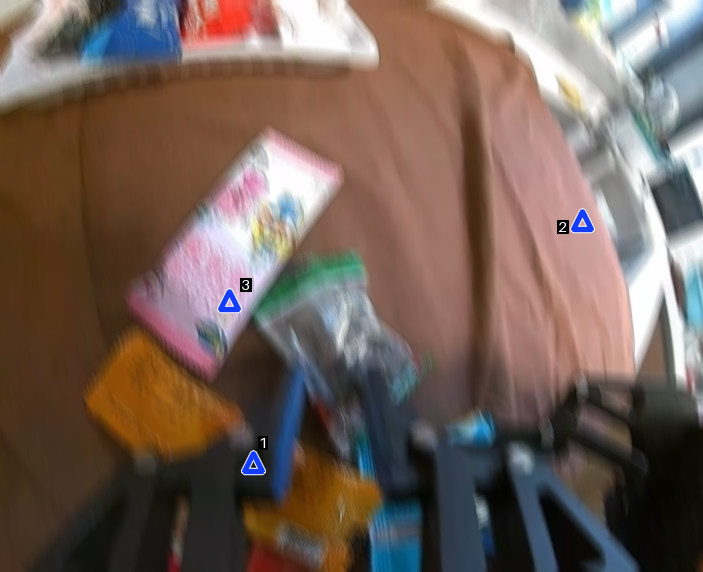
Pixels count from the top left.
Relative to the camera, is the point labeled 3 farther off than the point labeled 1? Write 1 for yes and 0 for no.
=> 1
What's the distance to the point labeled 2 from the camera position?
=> 35.7 centimetres
